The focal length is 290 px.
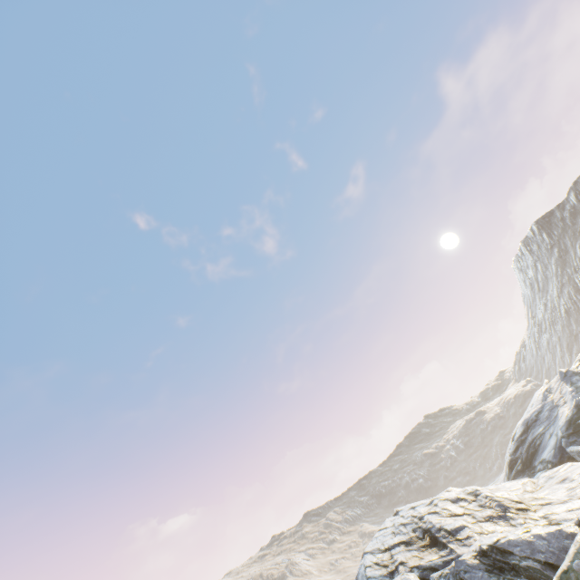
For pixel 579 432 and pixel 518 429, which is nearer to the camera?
pixel 579 432

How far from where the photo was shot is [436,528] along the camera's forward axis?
15609mm

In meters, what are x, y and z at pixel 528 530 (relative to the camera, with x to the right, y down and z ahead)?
(9.18, 9.25, 11.15)

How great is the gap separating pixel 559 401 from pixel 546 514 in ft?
50.2

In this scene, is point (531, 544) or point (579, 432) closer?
point (531, 544)

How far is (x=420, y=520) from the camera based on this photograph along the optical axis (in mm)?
17516

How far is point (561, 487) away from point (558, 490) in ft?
1.15

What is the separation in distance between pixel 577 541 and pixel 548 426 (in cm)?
2198

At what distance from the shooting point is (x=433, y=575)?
12.4 m

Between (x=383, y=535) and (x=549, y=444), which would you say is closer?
(x=383, y=535)

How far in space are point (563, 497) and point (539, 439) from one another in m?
13.7

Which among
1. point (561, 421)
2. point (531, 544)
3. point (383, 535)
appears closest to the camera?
point (531, 544)

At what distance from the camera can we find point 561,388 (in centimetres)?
2584

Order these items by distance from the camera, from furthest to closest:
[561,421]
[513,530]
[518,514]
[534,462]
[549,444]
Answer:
[534,462], [549,444], [561,421], [518,514], [513,530]

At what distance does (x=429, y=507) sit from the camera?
62.7 feet

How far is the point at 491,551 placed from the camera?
35.5ft

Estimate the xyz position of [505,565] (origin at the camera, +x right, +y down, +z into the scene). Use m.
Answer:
(7.65, 9.81, 10.30)

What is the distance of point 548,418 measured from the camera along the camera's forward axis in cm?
2544

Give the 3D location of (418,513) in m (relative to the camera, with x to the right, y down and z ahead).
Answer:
(8.48, 14.78, 19.19)

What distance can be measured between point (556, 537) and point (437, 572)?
16.1ft

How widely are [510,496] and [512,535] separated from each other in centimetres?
699

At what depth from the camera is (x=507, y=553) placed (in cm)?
1052

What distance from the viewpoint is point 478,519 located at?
15539mm
